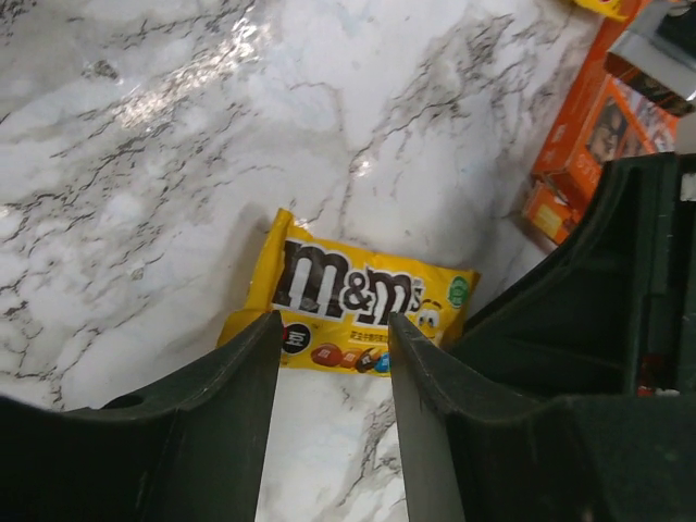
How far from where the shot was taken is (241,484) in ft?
0.299

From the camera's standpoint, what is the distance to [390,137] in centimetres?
20.3

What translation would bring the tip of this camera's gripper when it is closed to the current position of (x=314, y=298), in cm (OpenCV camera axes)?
(-0.8, -0.6, 1.8)

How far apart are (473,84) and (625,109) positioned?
0.361ft

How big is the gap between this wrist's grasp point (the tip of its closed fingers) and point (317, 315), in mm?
21

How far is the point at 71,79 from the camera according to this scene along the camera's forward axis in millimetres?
136

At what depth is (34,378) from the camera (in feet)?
0.466

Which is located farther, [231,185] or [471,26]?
[471,26]

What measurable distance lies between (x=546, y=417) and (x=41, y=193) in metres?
0.159

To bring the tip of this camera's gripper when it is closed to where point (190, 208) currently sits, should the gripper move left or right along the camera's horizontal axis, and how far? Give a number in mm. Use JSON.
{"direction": "left", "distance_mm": 54}

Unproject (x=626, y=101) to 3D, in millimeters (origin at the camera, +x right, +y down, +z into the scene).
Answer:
(171, -102, 260)

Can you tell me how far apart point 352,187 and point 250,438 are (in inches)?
5.06

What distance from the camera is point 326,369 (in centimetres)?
18.1

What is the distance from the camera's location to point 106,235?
14.8 cm

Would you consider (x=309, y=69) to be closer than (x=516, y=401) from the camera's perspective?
No

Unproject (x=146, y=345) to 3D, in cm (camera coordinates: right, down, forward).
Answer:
(-7.7, 3.0, 15.9)

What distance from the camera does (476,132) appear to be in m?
0.232

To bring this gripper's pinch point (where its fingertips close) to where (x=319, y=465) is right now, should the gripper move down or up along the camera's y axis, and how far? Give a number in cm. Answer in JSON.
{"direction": "down", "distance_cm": 7.9}

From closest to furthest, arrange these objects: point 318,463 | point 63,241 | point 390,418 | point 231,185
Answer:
1. point 63,241
2. point 231,185
3. point 318,463
4. point 390,418

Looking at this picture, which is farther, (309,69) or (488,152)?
(488,152)

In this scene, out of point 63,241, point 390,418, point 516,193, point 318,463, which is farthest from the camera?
point 516,193

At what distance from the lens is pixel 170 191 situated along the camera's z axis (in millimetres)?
156

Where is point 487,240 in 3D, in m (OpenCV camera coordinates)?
(0.080, -0.015, 0.248)

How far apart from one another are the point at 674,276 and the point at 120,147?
198mm

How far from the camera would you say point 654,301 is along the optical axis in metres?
0.149

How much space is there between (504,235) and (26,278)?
231mm
